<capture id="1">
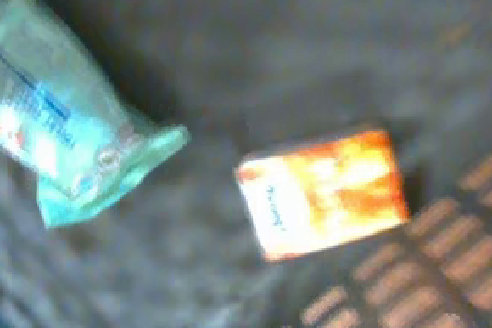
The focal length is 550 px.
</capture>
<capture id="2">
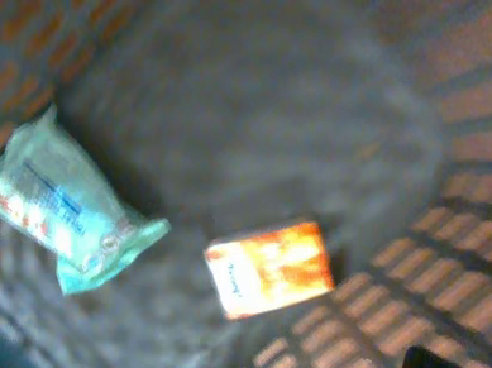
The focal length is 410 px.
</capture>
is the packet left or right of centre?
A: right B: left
B
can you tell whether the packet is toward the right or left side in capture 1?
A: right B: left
B
